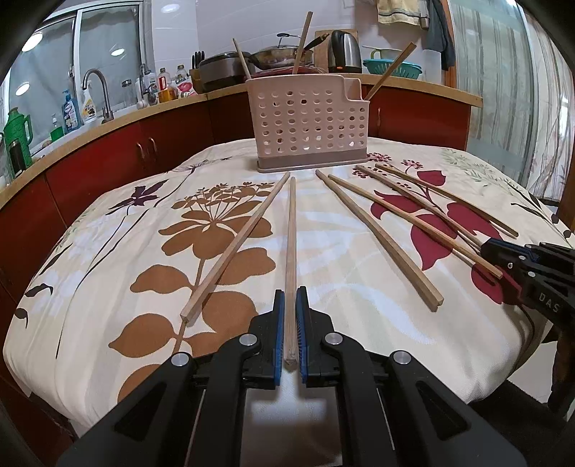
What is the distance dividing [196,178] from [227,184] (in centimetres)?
8.4

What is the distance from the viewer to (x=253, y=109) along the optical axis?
26.7cm

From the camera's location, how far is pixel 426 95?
1.621 ft

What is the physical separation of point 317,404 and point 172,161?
3.095 feet

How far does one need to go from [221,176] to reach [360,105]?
0.248 metres

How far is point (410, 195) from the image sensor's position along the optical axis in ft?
0.769

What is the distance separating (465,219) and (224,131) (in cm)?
102.1

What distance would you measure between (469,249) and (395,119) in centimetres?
64.4

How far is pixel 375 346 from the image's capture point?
109 mm

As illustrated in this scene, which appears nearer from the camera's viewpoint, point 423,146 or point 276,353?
point 276,353

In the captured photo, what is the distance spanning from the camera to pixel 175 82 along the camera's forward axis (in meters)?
0.906

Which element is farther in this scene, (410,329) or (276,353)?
(410,329)

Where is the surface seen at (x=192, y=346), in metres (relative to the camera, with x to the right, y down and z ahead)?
(-0.061, 0.066, 0.117)

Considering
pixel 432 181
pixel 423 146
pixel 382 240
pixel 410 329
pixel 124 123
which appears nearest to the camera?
pixel 410 329

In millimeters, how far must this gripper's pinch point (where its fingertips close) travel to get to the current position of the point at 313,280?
31

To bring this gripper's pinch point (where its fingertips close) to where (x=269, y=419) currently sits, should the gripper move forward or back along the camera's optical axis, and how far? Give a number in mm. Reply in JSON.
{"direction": "back", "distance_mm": 49}

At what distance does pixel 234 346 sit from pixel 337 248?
0.127m

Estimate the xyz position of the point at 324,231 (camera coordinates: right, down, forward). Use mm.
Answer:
(32, -10, 197)

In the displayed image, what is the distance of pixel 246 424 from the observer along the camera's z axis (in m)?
0.079

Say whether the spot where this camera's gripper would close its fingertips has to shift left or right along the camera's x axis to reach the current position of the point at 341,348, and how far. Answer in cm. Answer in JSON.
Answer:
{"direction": "right", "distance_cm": 1.8}

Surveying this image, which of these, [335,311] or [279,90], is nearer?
[335,311]

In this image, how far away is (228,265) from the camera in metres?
0.172

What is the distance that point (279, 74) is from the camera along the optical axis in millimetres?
756

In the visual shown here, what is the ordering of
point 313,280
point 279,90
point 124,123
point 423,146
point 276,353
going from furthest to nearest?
point 124,123 → point 423,146 → point 279,90 → point 313,280 → point 276,353

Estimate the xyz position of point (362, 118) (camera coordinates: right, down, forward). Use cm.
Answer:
(11.6, -19.5, 29.4)

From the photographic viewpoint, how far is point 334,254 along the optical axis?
17.3cm

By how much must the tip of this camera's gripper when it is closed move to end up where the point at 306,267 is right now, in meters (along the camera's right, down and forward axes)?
(0.014, -0.016, 0.034)
